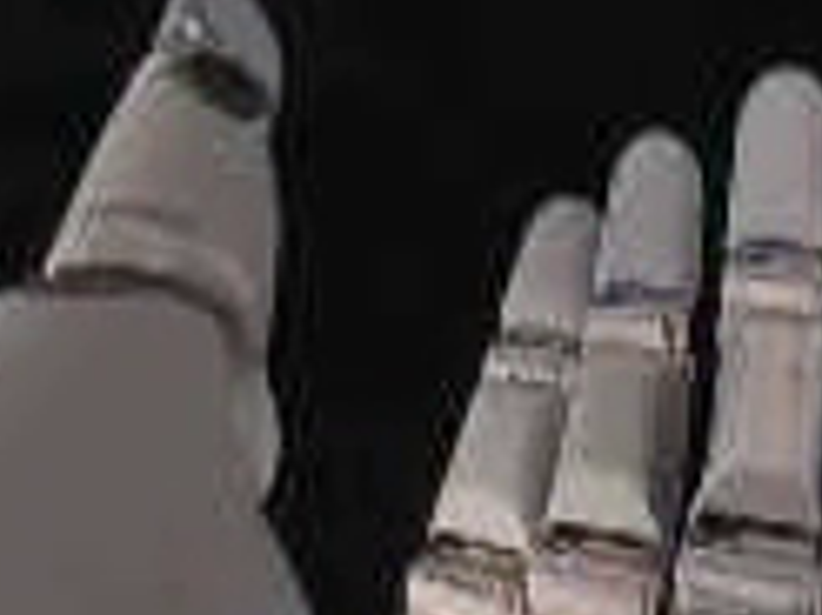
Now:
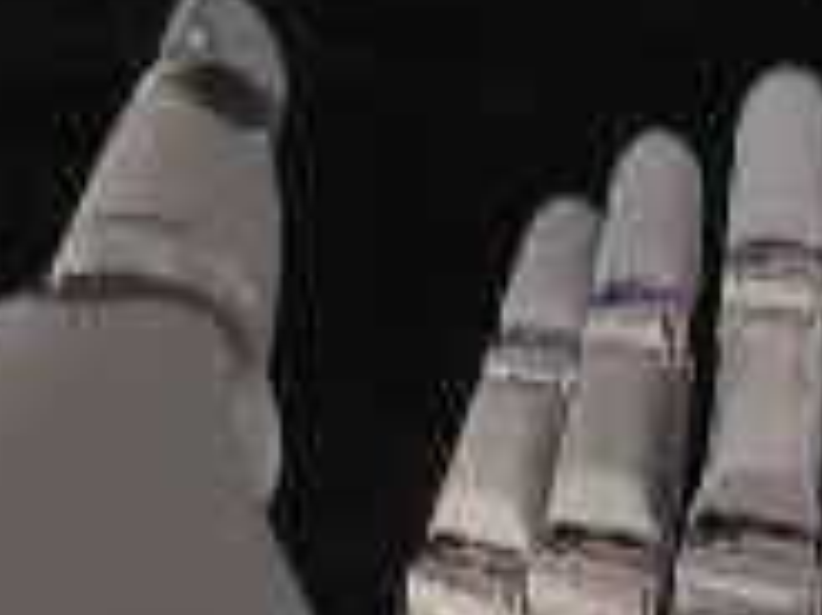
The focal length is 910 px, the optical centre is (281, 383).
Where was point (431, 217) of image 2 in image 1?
[452, 223]
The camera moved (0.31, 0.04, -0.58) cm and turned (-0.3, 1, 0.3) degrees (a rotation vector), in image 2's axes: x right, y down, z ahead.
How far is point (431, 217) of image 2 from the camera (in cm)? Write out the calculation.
In image 1: (452, 223)
Lens distortion: too large to triangulate
Depth by eye ≈ 74.3 cm
